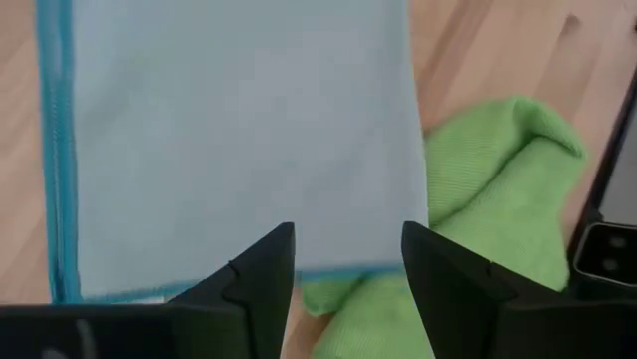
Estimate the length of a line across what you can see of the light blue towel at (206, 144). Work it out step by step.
Actual size ≈ 20.5 cm
Edge pixels: (45, 152), (420, 134)
Size in the image = sqrt((420 - 45)^2 + (152 - 134)^2) = 375 px
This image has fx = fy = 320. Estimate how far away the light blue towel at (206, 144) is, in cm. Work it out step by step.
Depth = focal length * actual size / size in the image = 320 * 20.5 / 375 = 17.5 cm
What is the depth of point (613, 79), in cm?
28.0
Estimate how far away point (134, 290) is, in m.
0.16
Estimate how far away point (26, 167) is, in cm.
14.9
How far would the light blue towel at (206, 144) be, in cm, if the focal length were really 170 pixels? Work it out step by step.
Depth = focal length * actual size / size in the image = 170 * 20.5 / 375 = 9.3 cm
